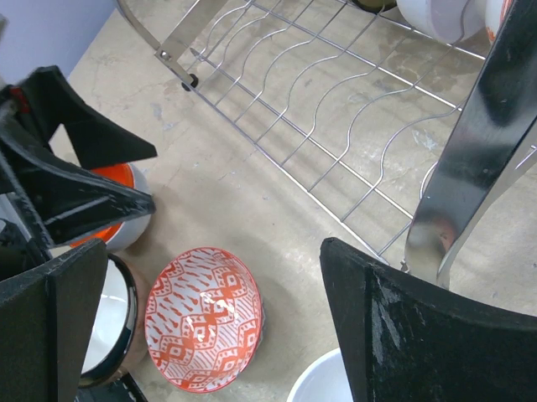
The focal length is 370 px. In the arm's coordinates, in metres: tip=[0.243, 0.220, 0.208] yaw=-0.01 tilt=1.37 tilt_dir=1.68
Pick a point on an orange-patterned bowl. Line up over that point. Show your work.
Orange-patterned bowl: at (204, 306)
Going straight down, the gripper lands at: (341, 311)
Error right in the image ≈ -0.126 m
Error up in the image ≈ 0.014 m
Image right, in the arm's axes = (cos(yaw), sin(yaw)) = (cos(-0.01), sin(-0.01)) = (1.000, -0.010)
Image up, in the arm's axes = (-sin(yaw), cos(yaw)) = (0.010, 1.000)
Move = error right × image right + error up × image up = -0.126 × (1.000, -0.010) + 0.014 × (0.010, 1.000) = (-0.126, 0.015) m
New position = tip + move = (0.243, 0.220) + (-0.126, 0.015) = (0.117, 0.235) m
Distance to move = √((-0.126)² + 0.015²) = 0.127 m
Lined up before moving (within 0.02 m)? 0.127 ≥ 0.02, so no
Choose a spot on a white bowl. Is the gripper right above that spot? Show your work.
White bowl: at (322, 381)
Going straight down, the gripper lands at: (341, 311)
Error right in the image ≈ 0.000 m
Error up in the image ≈ -0.052 m
Image right, in the arm's axes = (cos(yaw), sin(yaw)) = (cos(-0.01), sin(-0.01)) = (1.000, -0.010)
Image up, in the arm's axes = (-sin(yaw), cos(yaw)) = (0.010, 1.000)
Move = error right × image right + error up × image up = 0.000 × (1.000, -0.010) + (-0.052) × (0.010, 1.000) = (-0.001, -0.052) m
New position = tip + move = (0.243, 0.220) + (-0.001, -0.052) = (0.242, 0.168) m
Distance to move = √((-0.001)² + (-0.052)²) = 0.052 m
Lined up (within 0.02 m)? 0.052 ≥ 0.02, so no
